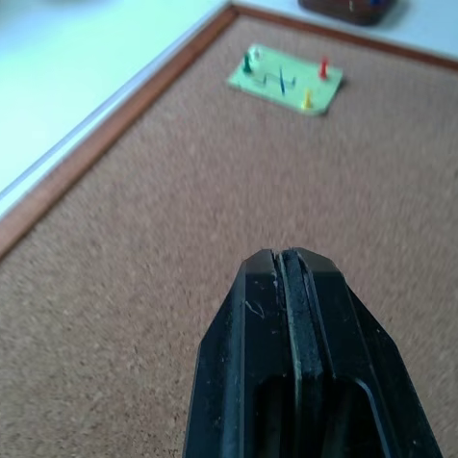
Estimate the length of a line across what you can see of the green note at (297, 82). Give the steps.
Physical span ≈ 7.7 cm
Opposite edges: (239, 63), (334, 95)
Apparent span = sqrt((334 - 239)^2 + (95 - 63)^2) = 100 px
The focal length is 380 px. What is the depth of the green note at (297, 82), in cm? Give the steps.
Depth = focal length * physical span / apparent span = 380 * 7.7 / 100 = 29.3 cm
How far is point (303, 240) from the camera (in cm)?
20.1
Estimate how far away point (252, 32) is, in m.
0.320
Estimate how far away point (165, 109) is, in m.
0.259
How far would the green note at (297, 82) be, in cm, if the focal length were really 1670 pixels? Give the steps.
Depth = focal length * physical span / apparent span = 1670 * 7.7 / 100 = 128.6 cm
